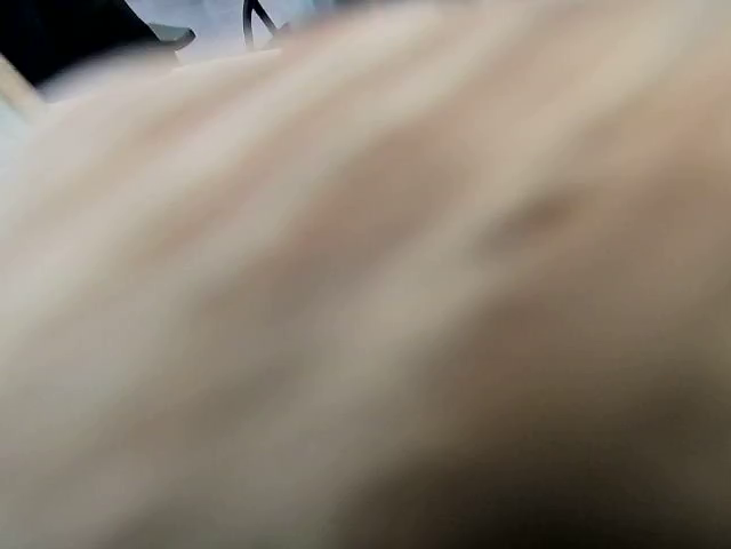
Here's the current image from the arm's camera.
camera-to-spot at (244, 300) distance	4 centimeters
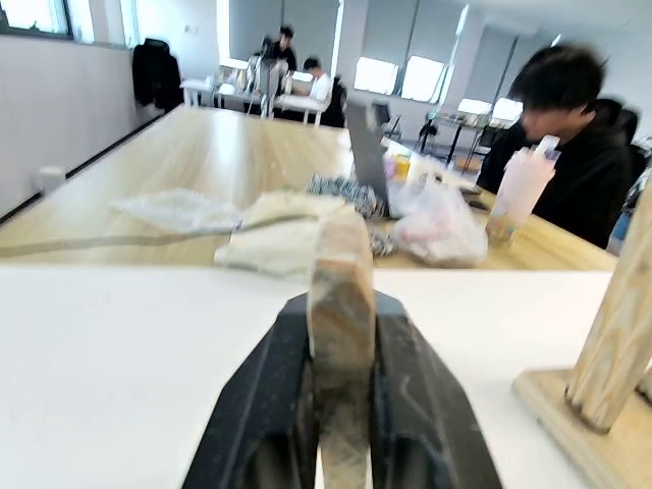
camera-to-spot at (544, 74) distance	91 centimeters
